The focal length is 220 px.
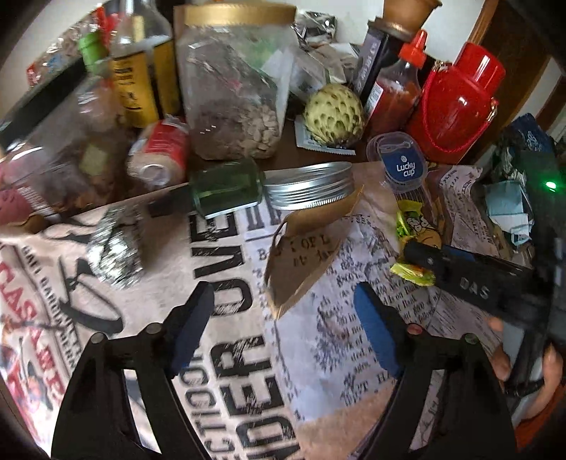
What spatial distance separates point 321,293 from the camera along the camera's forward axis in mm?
158

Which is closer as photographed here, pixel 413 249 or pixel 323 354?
pixel 323 354

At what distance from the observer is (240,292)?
0.494ft

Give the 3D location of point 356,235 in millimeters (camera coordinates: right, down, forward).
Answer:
(65, 7, 184)

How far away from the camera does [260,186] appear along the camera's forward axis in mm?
160

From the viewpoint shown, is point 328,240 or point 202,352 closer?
point 202,352

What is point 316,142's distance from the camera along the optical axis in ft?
0.77

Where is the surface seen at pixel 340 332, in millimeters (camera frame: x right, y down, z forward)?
(43, 78, 144)

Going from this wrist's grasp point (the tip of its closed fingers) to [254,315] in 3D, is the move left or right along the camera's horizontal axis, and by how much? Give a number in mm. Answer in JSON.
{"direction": "left", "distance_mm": 20}

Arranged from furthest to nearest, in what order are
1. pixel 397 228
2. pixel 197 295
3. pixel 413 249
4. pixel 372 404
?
pixel 397 228
pixel 413 249
pixel 372 404
pixel 197 295

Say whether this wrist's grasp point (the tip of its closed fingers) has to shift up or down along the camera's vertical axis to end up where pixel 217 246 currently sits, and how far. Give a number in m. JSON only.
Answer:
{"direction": "up", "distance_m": 0.020}

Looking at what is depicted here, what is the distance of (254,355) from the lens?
0.428ft

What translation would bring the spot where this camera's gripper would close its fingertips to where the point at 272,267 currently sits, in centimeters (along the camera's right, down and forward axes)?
(-0.7, -0.5, 3.1)

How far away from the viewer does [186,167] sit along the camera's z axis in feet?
0.55

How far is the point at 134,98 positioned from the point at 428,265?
31.3cm

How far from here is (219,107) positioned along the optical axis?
155 mm

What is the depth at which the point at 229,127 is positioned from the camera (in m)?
0.18

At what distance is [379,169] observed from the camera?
0.23 m

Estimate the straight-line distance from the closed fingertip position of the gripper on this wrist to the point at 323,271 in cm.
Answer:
4.6

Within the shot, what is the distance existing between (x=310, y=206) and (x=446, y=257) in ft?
0.37

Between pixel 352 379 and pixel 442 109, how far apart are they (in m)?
0.29

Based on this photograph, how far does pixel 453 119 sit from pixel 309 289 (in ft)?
0.82

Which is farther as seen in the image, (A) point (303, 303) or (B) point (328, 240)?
(B) point (328, 240)

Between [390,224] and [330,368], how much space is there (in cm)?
14.3

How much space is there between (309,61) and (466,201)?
0.31 meters

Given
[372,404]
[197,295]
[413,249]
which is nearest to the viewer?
[197,295]

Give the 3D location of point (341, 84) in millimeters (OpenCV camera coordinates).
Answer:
(97, -237, 291)
